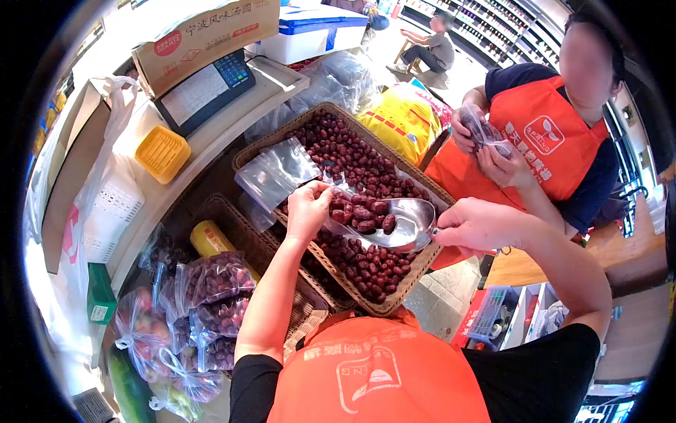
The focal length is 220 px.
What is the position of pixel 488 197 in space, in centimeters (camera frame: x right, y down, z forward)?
(35.6, -7.9, 48.5)

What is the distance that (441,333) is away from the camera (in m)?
1.262

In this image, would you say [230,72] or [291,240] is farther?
[230,72]

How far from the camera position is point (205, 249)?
1.558 ft

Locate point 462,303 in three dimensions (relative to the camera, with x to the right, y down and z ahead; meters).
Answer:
(0.791, 0.549, 1.351)

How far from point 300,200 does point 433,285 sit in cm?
130.1

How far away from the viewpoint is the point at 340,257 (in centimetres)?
53.1

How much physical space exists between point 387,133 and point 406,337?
2.228ft

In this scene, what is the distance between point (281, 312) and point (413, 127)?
2.480 ft

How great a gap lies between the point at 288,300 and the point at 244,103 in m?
0.503

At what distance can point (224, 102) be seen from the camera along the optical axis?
0.434m

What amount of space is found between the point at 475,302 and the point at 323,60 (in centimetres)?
168.1

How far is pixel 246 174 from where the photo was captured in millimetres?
519

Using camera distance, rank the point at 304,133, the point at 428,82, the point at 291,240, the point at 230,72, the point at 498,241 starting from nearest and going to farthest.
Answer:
the point at 498,241
the point at 291,240
the point at 230,72
the point at 304,133
the point at 428,82

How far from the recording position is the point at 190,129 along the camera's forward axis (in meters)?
0.405

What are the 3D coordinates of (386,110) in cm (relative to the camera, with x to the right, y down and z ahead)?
(13.3, -45.3, 75.0)

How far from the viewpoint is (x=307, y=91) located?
633 millimetres

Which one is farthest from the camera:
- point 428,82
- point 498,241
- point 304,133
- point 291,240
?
point 428,82

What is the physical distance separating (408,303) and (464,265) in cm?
54.8

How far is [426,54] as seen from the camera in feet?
5.306

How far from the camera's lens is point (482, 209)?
20.3 cm

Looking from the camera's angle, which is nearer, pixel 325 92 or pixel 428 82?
pixel 325 92

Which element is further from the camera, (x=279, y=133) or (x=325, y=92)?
(x=325, y=92)
